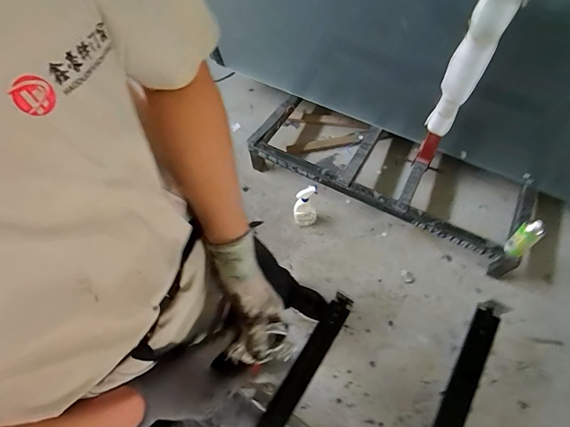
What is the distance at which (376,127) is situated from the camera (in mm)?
1743

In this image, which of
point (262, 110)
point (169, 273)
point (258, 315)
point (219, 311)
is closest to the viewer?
point (169, 273)

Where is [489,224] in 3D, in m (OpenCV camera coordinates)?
(1.003, 0.054, 1.661)

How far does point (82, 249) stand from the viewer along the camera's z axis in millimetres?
295

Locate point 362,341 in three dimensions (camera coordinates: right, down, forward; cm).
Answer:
(31.1, 50.7, 138.5)

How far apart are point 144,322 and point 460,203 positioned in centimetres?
169.2

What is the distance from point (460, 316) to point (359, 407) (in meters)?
0.538

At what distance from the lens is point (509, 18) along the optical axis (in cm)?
90.0

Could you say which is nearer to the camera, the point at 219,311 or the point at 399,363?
the point at 219,311

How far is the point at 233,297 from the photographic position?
1.532ft

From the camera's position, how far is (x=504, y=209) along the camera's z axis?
1.607 meters

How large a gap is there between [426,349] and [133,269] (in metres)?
1.316

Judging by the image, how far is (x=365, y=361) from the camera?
1352mm

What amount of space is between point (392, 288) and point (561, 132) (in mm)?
1094

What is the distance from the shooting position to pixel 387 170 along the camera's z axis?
1892mm

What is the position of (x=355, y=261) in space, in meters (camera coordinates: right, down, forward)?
(0.318, 0.214, 1.559)

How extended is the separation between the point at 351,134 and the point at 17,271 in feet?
5.684

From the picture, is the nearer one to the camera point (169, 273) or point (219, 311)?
point (169, 273)

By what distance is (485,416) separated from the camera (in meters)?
1.251

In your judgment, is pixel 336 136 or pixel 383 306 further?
pixel 336 136

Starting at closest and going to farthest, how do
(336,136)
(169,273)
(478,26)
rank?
1. (169,273)
2. (478,26)
3. (336,136)

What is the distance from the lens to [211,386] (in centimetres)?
44.3

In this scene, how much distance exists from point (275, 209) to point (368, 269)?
0.510 meters
